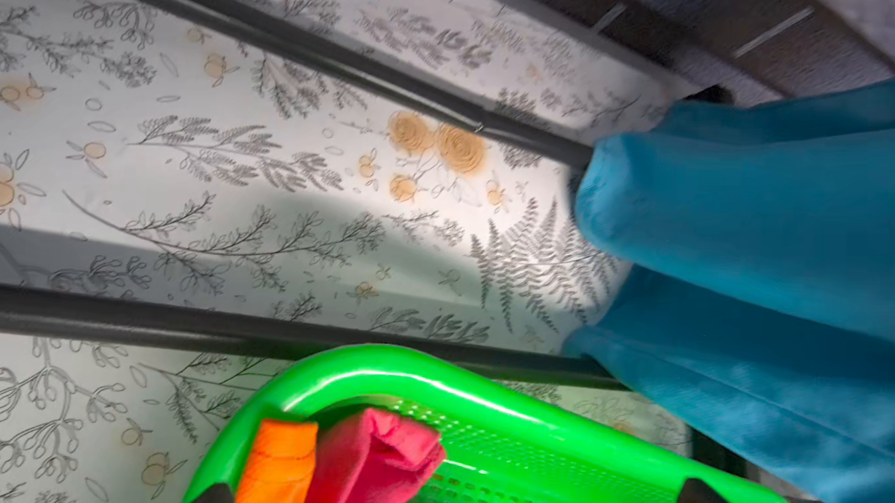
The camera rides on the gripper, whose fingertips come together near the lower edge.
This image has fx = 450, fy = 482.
fingertips to the green basket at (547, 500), forward component along the gripper's axis only? (in cm) Leave out the unit.
=> 13.7
Is the green basket leftward or rightward of the gripper?
=> right
